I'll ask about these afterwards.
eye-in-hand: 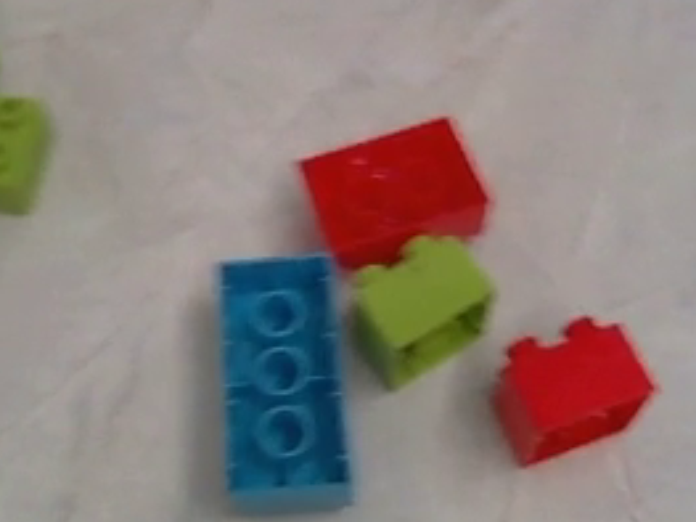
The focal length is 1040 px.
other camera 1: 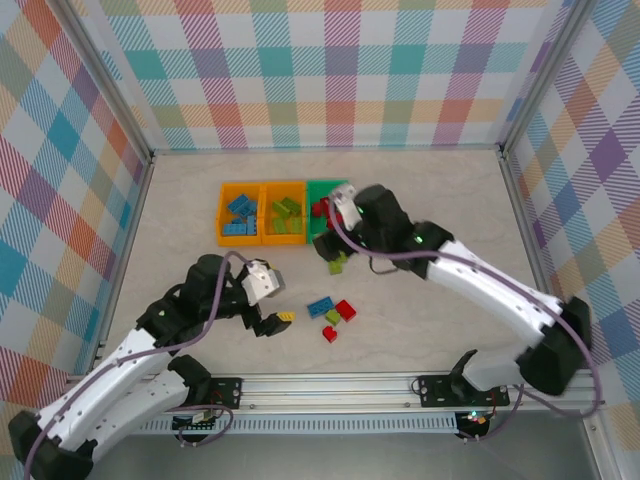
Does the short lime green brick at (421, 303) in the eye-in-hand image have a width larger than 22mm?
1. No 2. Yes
2.
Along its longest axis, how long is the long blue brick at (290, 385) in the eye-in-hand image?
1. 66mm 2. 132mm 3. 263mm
1.
